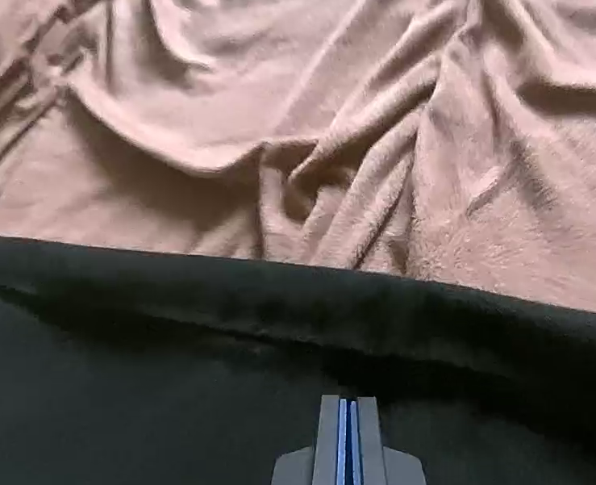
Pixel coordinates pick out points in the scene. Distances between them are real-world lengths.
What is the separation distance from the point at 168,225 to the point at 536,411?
16.5 centimetres

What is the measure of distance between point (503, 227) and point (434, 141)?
4.4 cm

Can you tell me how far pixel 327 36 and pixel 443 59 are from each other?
0.07m

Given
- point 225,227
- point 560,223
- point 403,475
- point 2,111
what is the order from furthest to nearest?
point 2,111 → point 225,227 → point 560,223 → point 403,475

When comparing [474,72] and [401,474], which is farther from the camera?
[474,72]

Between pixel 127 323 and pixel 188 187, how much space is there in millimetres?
75

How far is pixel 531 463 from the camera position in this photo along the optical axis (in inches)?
4.20

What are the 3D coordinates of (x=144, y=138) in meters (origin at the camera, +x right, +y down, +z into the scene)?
(-0.083, -0.056, 0.258)

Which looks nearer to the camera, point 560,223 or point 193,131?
point 560,223

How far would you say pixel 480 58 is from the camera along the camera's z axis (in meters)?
0.18

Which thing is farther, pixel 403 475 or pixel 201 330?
pixel 201 330

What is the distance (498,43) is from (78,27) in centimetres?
37.1

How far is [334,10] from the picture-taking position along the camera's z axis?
0.797 feet

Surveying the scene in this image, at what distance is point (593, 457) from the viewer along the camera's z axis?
0.333ft

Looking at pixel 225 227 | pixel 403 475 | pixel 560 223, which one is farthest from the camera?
pixel 225 227

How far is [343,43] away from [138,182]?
0.12m

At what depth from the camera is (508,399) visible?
116 mm

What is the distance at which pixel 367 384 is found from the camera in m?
0.14

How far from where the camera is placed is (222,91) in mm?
251

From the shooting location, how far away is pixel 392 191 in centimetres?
17.0

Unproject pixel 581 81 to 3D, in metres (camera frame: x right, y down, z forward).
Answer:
(0.102, -0.062, 0.158)

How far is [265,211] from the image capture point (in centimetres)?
19.1

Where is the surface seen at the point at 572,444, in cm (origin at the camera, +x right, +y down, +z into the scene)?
(6.8, 5.0, 10.6)
